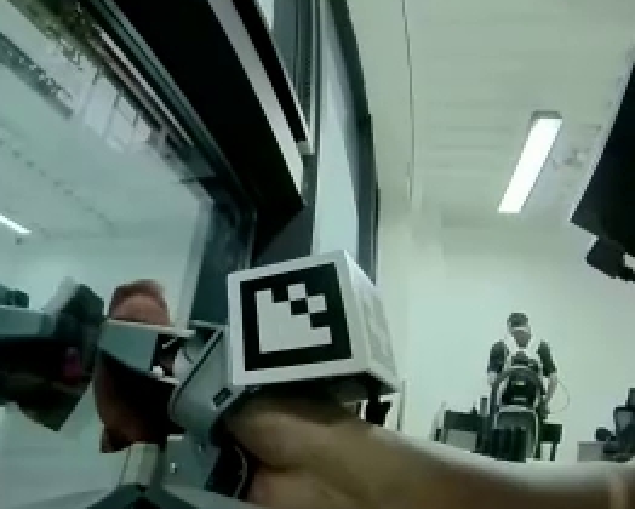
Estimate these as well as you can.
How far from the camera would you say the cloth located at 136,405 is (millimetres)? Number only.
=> 208
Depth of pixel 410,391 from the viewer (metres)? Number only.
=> 3.050
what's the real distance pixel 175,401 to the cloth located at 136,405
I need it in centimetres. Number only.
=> 6.5
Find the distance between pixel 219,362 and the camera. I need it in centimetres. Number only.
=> 17.4
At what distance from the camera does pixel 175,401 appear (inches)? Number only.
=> 6.6
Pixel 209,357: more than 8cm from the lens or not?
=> Yep
